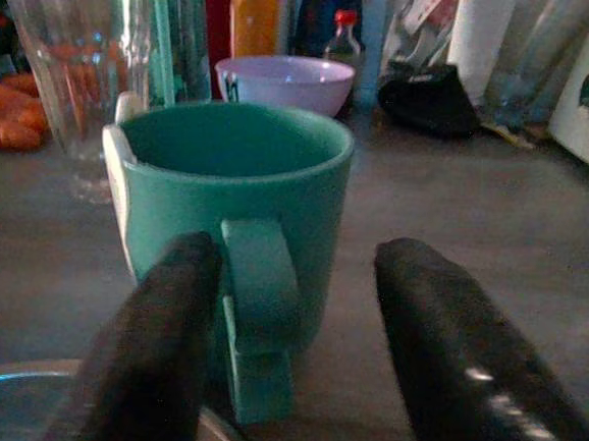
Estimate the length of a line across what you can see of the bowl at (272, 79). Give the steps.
True size ≈ 12.7 cm
Opposite edges: (216, 71), (348, 90)
Size in pixels = √((348 - 216)² + (90 - 71)²) = 133 px
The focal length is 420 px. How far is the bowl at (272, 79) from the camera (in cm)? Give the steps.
Distance = focal length · true size / size in pixels = 420 · 12.7 / 133 = 40.1 cm
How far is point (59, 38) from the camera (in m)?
0.235
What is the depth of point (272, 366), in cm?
10.0
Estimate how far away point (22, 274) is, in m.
0.208
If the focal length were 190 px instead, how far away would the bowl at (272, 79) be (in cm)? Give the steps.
Distance = focal length · true size / size in pixels = 190 · 12.7 / 133 = 18.1 cm
